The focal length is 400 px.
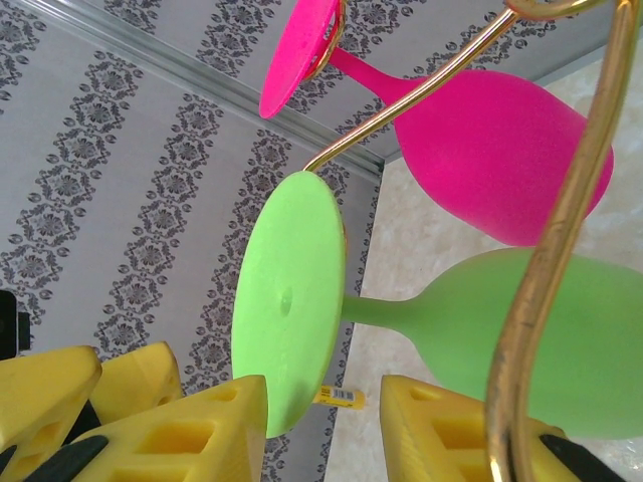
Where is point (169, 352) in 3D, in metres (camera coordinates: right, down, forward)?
(-0.078, 0.055, 0.201)

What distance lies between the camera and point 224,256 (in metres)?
0.652

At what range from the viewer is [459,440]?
71mm

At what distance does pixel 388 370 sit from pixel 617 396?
0.438 m

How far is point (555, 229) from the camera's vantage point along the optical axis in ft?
0.177

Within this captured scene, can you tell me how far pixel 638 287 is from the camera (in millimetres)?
158

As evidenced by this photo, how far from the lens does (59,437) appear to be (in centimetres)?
15.2

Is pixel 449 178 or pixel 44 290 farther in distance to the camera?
pixel 44 290

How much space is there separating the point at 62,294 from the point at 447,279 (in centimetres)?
55.5

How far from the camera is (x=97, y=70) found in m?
0.589

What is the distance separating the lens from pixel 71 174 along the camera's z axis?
0.557 metres

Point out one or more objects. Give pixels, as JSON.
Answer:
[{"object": "green wine glass", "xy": [286, 301]}]

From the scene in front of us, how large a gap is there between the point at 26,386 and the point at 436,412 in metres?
0.152

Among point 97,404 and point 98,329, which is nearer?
point 97,404

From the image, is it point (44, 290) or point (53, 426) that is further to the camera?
point (44, 290)

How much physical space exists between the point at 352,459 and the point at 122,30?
72.0cm

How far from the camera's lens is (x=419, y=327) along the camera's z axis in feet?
0.456

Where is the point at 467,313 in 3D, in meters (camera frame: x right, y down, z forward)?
(0.050, 0.024, 0.136)
